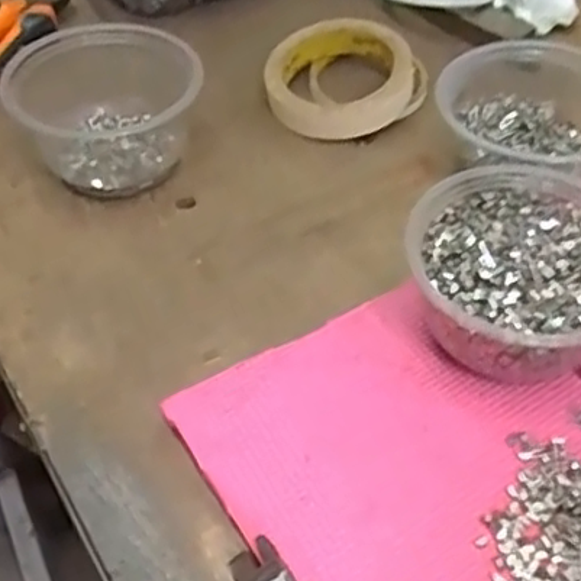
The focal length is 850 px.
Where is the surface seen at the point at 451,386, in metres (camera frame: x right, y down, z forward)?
(0.081, 0.048, 0.427)

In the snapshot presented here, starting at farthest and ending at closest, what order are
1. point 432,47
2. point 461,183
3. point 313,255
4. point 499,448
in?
point 432,47 → point 313,255 → point 461,183 → point 499,448

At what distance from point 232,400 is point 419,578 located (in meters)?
0.12

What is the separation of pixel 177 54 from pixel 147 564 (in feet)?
1.07

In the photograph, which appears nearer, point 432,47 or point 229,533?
point 229,533

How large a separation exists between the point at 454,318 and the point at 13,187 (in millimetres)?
288

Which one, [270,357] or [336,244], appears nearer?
[270,357]

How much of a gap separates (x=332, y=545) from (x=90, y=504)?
11.6cm

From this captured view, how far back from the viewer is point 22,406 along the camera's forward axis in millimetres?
435

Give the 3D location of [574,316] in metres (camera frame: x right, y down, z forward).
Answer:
(0.132, 0.012, 0.393)

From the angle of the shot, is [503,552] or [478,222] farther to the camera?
[478,222]

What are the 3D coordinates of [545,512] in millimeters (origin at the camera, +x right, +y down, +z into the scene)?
(114, 99, 375)

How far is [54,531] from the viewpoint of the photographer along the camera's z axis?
1086 millimetres

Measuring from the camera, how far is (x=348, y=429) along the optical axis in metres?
0.41

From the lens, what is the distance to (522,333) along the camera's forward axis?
0.39 m

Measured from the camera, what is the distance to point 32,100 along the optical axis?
0.55m

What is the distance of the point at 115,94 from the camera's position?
564 millimetres

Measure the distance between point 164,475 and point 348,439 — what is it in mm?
90

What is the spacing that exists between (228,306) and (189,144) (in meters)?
0.13

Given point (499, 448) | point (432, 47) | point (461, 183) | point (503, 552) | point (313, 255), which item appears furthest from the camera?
point (432, 47)

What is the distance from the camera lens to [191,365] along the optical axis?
44.9cm

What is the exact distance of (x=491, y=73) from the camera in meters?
0.61

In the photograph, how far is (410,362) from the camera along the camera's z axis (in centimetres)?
43.6
